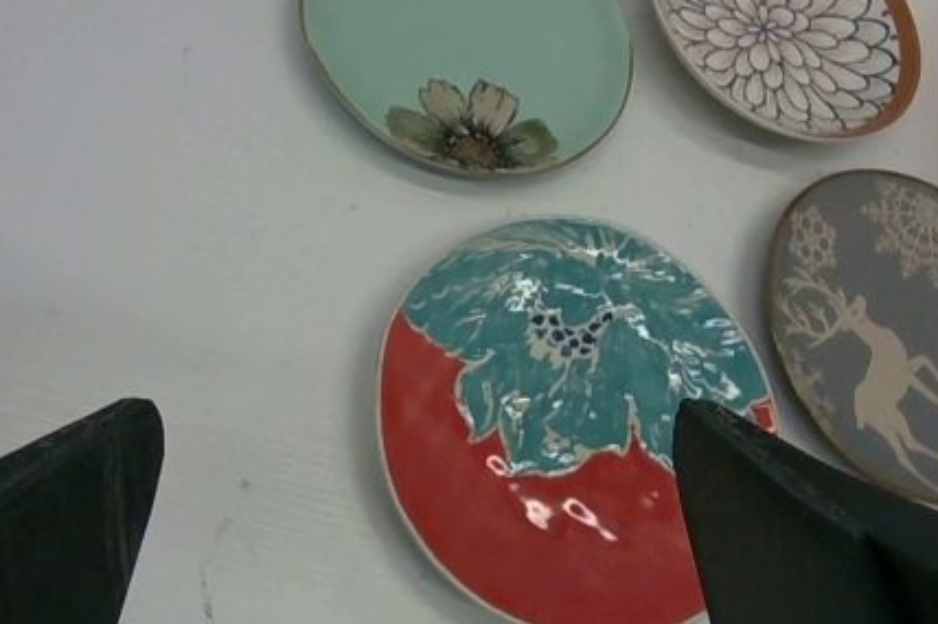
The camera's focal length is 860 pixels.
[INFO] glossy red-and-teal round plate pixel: <564, 421>
